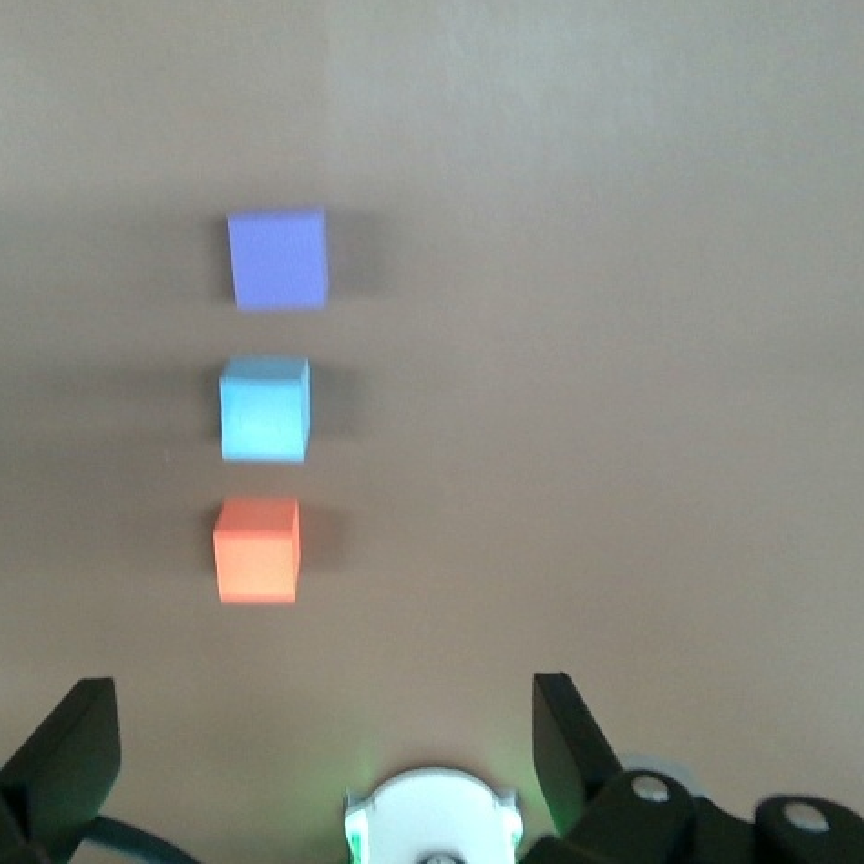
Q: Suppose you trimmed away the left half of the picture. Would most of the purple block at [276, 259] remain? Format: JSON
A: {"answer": "no"}
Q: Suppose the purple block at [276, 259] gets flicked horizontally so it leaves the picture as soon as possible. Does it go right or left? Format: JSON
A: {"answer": "left"}
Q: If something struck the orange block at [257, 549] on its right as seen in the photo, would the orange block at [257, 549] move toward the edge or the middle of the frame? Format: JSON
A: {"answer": "the edge"}
